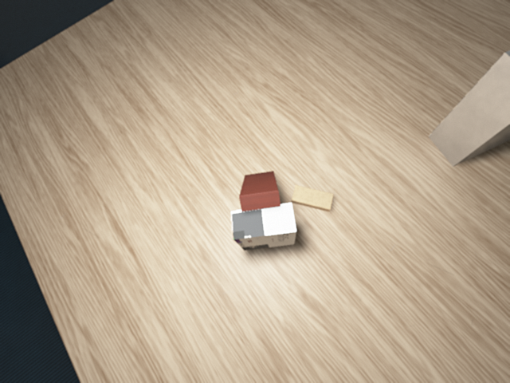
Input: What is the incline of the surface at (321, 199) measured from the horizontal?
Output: ~0 degrees
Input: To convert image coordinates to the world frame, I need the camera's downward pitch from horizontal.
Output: ~69 degrees
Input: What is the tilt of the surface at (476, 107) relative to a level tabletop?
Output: ~90 degrees
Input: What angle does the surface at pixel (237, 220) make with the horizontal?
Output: ~0 degrees
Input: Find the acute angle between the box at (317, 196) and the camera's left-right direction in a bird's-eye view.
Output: ~17 degrees
